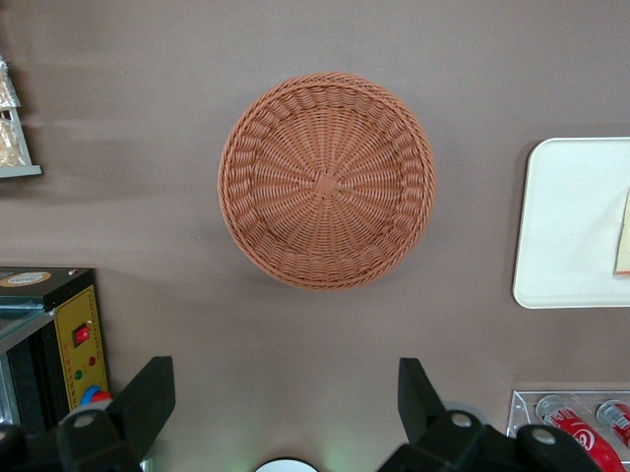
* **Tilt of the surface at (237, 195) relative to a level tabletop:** 55 degrees
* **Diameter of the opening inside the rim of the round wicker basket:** 10.8 in
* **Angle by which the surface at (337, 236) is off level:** 0 degrees
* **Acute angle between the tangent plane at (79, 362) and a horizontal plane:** 90 degrees
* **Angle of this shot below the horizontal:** 76 degrees
